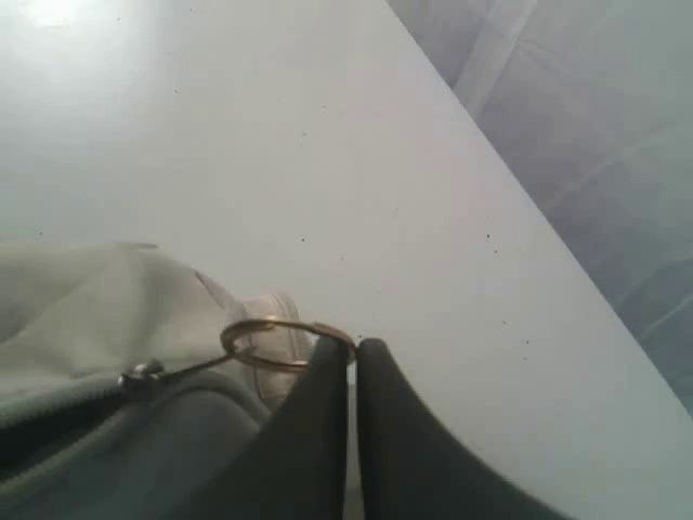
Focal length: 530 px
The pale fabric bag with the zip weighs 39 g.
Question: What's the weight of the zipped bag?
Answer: 39 g

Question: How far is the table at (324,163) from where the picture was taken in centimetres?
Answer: It's roughly 48.0 cm from the lens.

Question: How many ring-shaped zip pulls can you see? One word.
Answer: One

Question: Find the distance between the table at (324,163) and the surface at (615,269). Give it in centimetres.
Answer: I'd say 29.8 cm.

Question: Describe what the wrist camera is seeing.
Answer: Two dark gripper fingers come up from the bottom of the frame, with their tips at the ring-shaped pull of a zip on a pale fabric bag or pouch. The bag is at the lower left on a white surface with small dark specks. Past the surface's diagonal edge, the upper right shows a greyish, creased-looking background.

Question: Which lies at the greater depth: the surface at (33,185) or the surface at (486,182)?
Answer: I'd go with the surface at (486,182).

